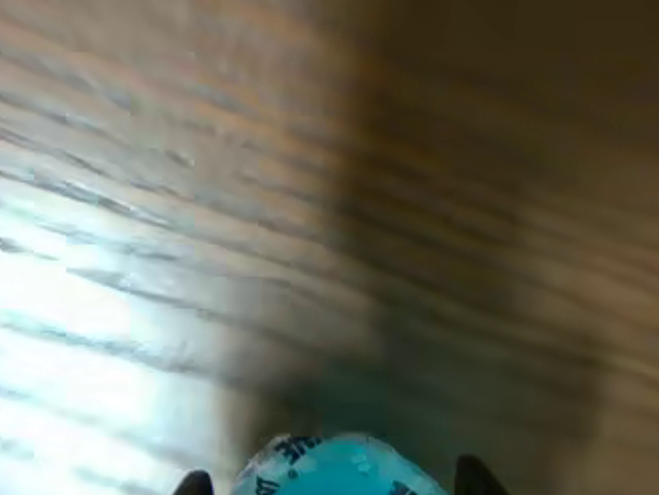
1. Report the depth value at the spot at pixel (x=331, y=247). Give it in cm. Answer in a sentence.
The depth of the spot at pixel (x=331, y=247) is 13.3 cm.
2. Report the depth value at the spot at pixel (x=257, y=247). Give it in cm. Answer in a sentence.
The depth of the spot at pixel (x=257, y=247) is 13.2 cm.
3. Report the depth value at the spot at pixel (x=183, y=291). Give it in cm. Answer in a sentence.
The depth of the spot at pixel (x=183, y=291) is 13.4 cm.
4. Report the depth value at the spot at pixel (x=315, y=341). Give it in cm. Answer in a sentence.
The depth of the spot at pixel (x=315, y=341) is 14.1 cm.
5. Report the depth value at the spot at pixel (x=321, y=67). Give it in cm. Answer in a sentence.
The depth of the spot at pixel (x=321, y=67) is 11.9 cm.
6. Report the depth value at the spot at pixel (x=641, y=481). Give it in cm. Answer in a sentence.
The depth of the spot at pixel (x=641, y=481) is 16.6 cm.
